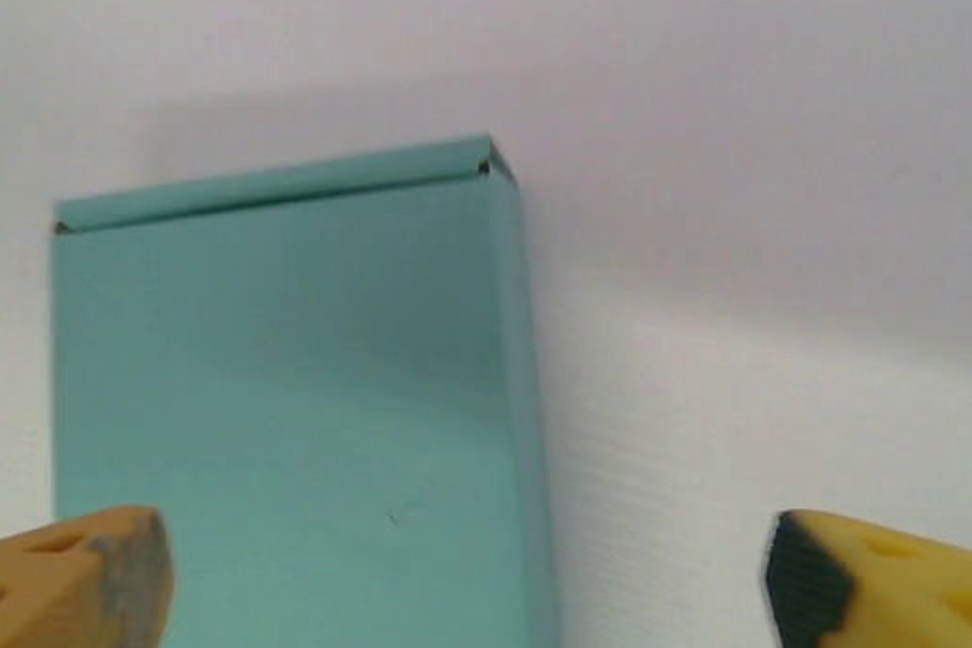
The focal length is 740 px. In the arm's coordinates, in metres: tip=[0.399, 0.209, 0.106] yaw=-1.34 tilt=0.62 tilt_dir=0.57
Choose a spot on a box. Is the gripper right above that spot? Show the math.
Box: pixel (300, 426)
Going straight down, the gripper lands at: (545, 473)
Offset right in the image ≈ -0.046 m
Offset up in the image ≈ 0.012 m
Image right, in the arm's axes = (cos(yaw), sin(yaw)) = (cos(-1.34), sin(-1.34)) = (0.229, -0.973)
Image up, in the arm's axes = (-sin(yaw), cos(yaw)) = (0.973, 0.229)
Move = offset right × image right + offset up × image up = -0.046 × (0.229, -0.973) + 0.012 × (0.973, 0.229) = (0.001, 0.048) m
Target = tip + move = (0.399, 0.209) + (0.001, 0.048) = (0.400, 0.257) m
Distance to move = √(0.001² + 0.048²) = 0.048 m
Lined up (within 0.02 m)? 0.048 ≥ 0.02, so no
